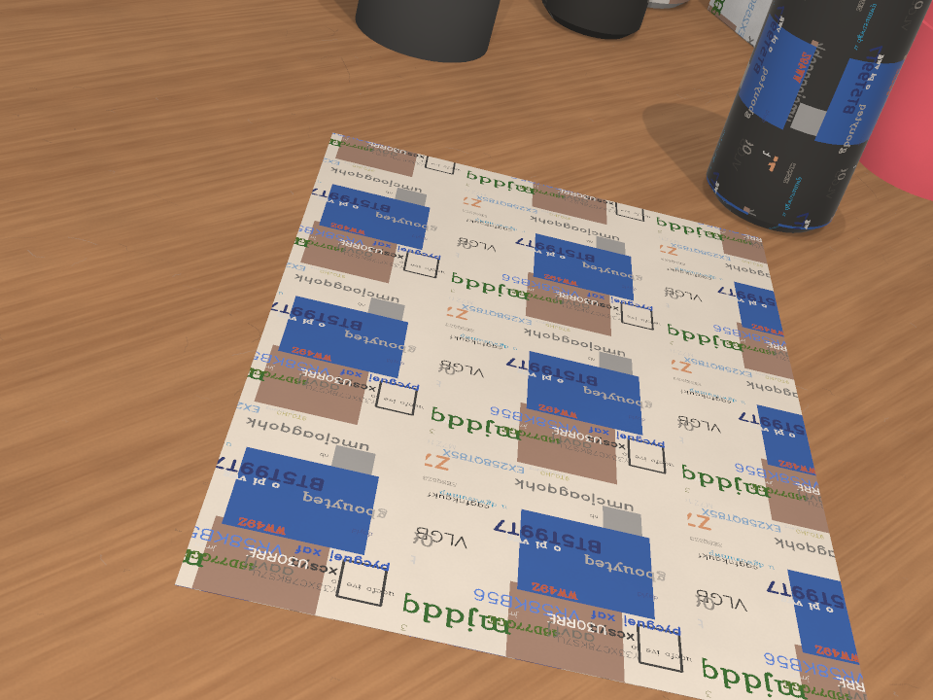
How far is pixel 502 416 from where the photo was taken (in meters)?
0.476

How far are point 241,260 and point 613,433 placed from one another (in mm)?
159

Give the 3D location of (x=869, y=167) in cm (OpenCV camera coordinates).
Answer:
(22.3, -10.1, 73.4)

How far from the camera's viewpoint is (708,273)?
596 millimetres

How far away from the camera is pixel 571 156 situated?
2.169ft

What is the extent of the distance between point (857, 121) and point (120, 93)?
0.337 meters

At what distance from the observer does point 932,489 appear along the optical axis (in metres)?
0.502

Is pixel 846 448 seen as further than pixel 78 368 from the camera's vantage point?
Yes

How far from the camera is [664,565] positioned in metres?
0.432

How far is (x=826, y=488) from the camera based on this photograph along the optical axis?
487 mm

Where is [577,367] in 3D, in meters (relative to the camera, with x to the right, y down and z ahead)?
(0.043, 0.007, 0.512)

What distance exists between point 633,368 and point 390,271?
105 mm

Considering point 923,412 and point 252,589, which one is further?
point 923,412

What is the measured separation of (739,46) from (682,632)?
1.743ft

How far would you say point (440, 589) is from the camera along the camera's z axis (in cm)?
40.0

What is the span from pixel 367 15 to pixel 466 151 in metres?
0.127

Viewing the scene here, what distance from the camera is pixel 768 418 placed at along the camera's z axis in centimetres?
51.4

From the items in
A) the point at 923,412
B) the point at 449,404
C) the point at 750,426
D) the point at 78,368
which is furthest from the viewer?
the point at 923,412

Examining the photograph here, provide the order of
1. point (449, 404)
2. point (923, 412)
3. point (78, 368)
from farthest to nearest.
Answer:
1. point (923, 412)
2. point (449, 404)
3. point (78, 368)

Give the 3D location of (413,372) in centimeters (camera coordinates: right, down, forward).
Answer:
(-1.9, 0.8, 48.4)

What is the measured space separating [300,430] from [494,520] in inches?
2.82

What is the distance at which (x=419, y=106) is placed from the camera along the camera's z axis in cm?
66.6
